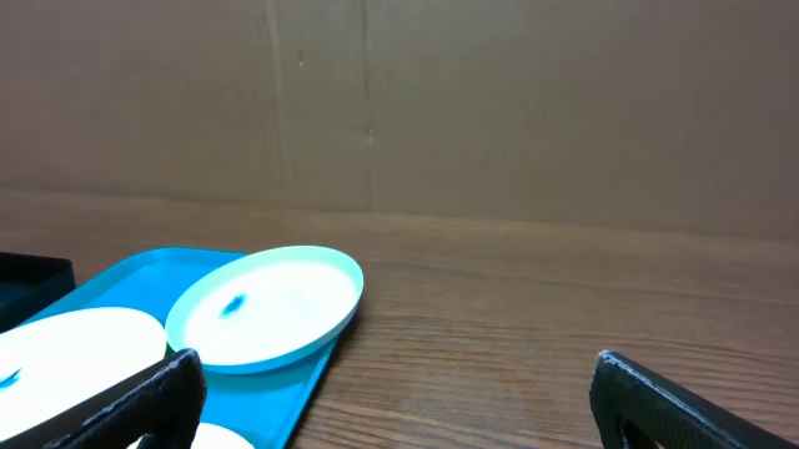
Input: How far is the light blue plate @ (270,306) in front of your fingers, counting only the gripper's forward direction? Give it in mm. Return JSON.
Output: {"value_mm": 269}
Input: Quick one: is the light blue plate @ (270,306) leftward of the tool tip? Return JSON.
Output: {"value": true}
